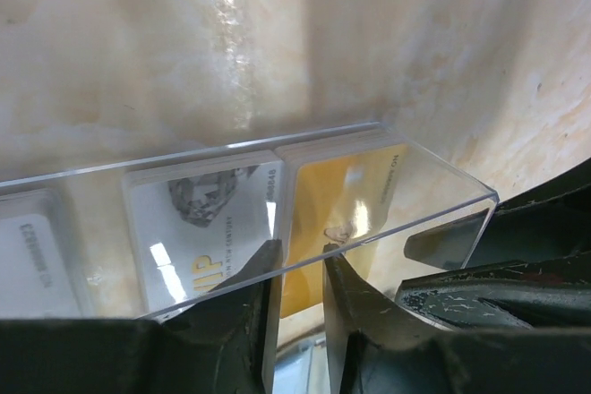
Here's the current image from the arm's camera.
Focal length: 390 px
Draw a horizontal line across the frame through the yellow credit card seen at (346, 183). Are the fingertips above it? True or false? False
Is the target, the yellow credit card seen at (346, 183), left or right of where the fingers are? Right
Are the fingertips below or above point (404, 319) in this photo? Above
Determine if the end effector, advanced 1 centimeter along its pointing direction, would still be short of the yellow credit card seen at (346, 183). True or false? True
